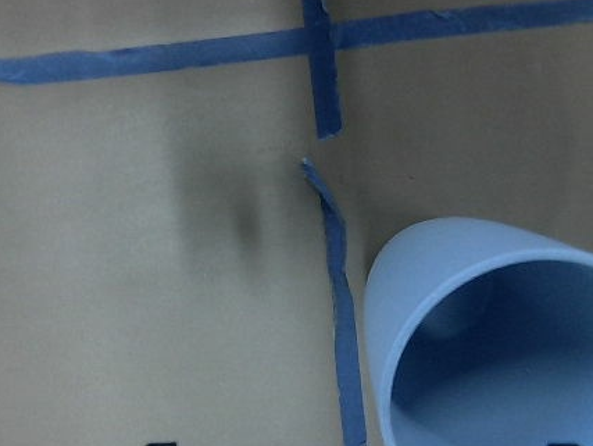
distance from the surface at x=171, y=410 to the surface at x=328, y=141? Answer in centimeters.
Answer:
13.0 centimeters
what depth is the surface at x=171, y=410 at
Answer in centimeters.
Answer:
27.2 centimeters
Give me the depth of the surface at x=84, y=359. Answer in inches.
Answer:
10.5 inches
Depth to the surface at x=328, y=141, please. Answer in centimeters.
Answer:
25.3 centimeters
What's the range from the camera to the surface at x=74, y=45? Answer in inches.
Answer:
9.5 inches
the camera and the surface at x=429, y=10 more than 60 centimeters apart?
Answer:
Nope
